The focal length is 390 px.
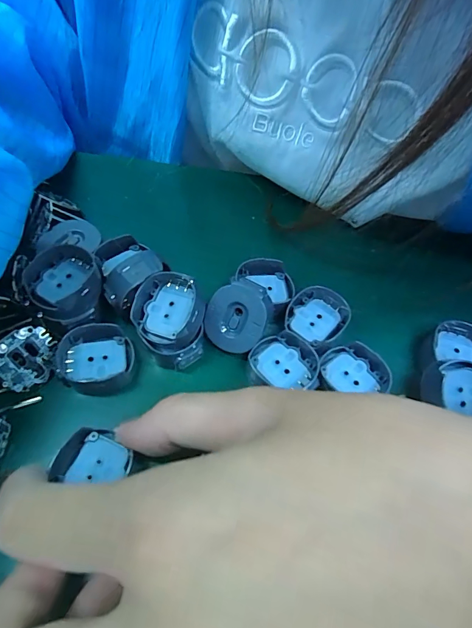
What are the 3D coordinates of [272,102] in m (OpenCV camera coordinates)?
(0.017, -0.098, 0.178)

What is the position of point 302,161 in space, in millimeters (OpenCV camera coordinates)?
(32, -74, 188)

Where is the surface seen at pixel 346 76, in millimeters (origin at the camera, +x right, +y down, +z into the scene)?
(45, -98, 158)

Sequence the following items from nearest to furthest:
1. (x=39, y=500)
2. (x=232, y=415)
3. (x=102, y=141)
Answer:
(x=39, y=500), (x=232, y=415), (x=102, y=141)

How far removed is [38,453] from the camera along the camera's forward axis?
0.488 feet

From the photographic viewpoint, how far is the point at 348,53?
0.15 metres

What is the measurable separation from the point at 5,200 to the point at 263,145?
120mm

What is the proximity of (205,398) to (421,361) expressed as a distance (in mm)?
102

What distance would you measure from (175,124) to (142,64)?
3.1cm

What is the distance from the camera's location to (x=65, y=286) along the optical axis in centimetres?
15.3

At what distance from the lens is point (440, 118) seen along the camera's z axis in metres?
0.14

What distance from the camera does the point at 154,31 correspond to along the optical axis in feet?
0.58

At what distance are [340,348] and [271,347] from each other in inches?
1.14

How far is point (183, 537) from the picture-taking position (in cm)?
7.0

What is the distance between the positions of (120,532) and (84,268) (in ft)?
0.36

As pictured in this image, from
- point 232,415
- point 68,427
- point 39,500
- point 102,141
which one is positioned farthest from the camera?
point 102,141

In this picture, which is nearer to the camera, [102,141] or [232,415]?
[232,415]

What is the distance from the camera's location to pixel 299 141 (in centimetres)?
18.5

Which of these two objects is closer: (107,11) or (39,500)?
(39,500)

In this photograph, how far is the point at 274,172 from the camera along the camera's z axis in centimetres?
19.7

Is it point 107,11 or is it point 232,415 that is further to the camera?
point 107,11

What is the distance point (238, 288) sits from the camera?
153 millimetres

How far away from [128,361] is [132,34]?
153 millimetres
